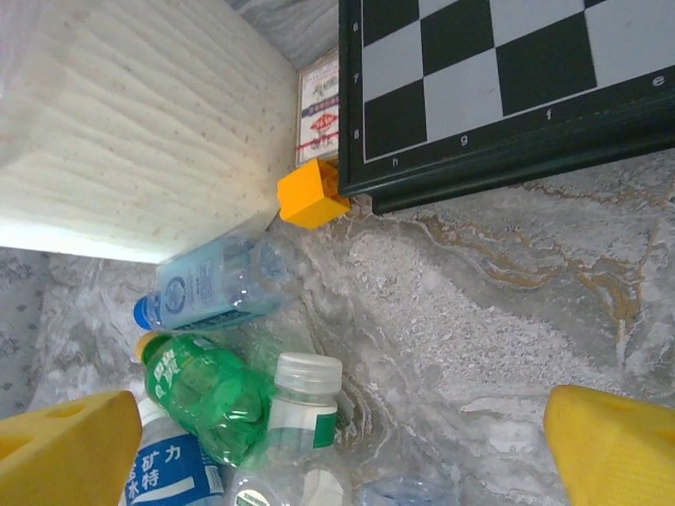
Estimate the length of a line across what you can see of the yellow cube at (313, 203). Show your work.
Physical size ~ 4.4 cm
Endpoints: (297, 169), (323, 224)
Size in the image = sqrt((323 - 297)**2 + (224 - 169)**2) = 61 px
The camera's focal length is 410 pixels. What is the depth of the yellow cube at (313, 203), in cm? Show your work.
Depth = focal length * physical size / size in the image = 410 * 4.4 / 61 = 29.6 cm
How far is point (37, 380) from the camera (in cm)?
56.9
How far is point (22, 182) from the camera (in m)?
0.209
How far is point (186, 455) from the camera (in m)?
0.291
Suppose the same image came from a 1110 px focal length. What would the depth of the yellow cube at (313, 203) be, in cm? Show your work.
Depth = focal length * physical size / size in the image = 1110 * 4.4 / 61 = 80.1 cm
